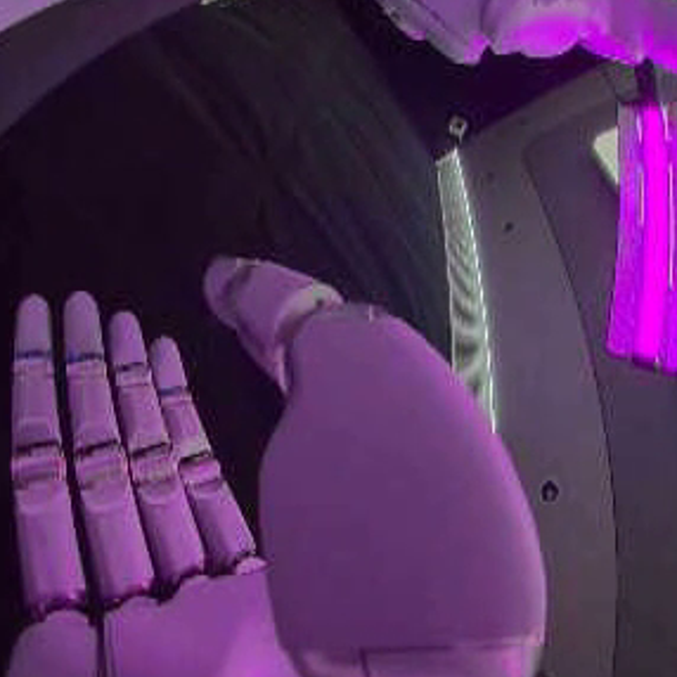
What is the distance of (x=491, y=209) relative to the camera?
2.269m

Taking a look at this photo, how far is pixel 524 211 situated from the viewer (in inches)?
81.13

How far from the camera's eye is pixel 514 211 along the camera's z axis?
211.6 cm

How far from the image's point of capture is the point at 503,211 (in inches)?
86.01

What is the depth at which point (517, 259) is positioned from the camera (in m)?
1.980

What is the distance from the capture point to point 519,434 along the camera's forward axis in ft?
5.117

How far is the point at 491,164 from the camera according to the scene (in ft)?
7.940
